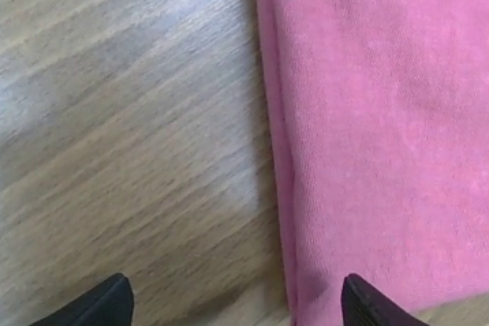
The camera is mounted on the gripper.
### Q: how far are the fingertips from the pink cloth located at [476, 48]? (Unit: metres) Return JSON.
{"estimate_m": 0.101}

